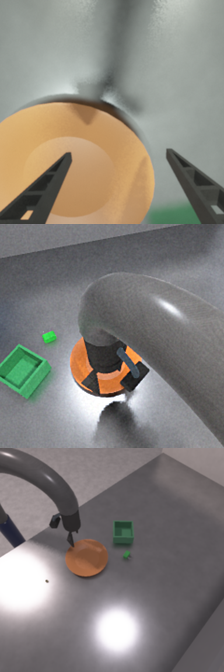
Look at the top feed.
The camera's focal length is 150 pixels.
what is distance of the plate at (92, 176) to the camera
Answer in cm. 20.0 centimetres
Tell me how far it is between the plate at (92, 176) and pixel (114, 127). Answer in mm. 79 millimetres
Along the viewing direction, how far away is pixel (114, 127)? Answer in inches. 6.7 inches
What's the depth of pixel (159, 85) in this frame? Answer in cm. 17.9 centimetres
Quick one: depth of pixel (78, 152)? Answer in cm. 19.2 centimetres
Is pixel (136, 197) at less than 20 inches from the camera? yep
